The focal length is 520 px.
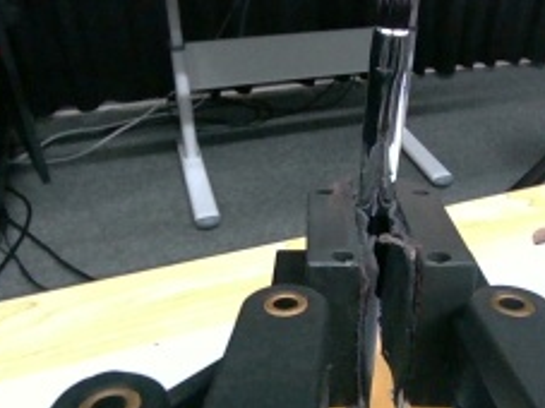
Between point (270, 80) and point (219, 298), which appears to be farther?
point (270, 80)

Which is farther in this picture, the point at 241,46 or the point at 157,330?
the point at 241,46

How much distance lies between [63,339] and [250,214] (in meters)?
1.14

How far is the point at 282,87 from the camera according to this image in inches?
88.19

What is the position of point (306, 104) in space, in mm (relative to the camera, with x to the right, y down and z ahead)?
(141, -404, 2117)

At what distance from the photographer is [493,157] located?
5.674 feet

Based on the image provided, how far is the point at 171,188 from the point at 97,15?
74.1cm

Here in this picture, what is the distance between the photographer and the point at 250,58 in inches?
64.14

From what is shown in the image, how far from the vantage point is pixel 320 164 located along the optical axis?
172.8 centimetres

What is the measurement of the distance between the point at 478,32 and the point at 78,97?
170.7 cm

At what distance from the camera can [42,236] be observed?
1.47 meters

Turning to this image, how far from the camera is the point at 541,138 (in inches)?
71.92

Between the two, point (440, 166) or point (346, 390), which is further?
point (440, 166)

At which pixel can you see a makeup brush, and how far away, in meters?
(387,63), 0.087 meters

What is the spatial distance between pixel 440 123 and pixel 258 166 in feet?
2.43

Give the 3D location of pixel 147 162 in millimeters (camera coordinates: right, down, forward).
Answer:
(-409, -140, 1778)

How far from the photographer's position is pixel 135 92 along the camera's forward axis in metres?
2.10

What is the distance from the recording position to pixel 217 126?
1.98 m
